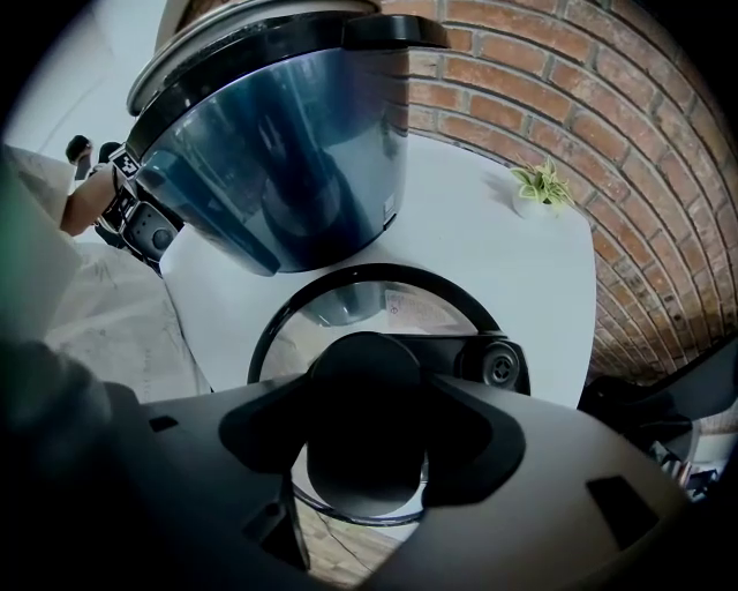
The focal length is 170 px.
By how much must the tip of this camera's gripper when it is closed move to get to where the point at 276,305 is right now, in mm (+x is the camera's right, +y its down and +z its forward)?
(-105, -37, 88)

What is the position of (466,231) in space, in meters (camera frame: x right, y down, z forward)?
(0.122, -0.076, 0.198)

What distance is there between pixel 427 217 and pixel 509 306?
145 mm

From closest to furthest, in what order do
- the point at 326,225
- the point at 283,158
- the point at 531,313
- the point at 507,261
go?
the point at 283,158
the point at 326,225
the point at 531,313
the point at 507,261

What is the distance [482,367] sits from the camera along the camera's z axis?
10.4 centimetres

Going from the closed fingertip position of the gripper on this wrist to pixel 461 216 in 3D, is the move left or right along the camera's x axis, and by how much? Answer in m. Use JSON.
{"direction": "right", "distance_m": 0.131}

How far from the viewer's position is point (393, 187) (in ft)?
0.488

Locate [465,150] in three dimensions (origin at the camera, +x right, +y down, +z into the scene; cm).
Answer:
(19.9, -29.4, 27.7)

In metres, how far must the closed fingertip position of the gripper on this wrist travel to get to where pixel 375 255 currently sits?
0.130

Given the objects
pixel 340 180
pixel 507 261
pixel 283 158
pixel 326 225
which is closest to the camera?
pixel 283 158

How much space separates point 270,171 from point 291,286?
14.4 centimetres

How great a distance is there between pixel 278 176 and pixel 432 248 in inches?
6.63

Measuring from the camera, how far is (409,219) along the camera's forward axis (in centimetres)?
21.0

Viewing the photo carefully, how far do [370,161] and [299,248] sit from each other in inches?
3.40

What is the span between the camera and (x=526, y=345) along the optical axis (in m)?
0.142

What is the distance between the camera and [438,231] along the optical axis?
20.1 cm

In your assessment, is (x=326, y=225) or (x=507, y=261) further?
(x=507, y=261)

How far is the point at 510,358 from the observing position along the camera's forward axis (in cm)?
8.7

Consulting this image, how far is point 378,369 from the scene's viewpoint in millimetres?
93

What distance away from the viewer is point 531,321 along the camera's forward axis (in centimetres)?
15.0

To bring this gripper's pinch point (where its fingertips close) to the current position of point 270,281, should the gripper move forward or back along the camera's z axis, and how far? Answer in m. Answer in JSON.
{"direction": "forward", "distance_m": 0.101}

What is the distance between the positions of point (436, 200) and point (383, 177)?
0.435 ft

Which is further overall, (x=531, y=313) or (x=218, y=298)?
(x=218, y=298)

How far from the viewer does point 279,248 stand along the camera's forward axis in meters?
0.129

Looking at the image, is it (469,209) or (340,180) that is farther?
(469,209)

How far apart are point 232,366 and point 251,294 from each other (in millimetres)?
94

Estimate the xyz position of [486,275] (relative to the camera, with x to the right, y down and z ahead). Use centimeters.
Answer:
(13.1, -1.8, 17.4)
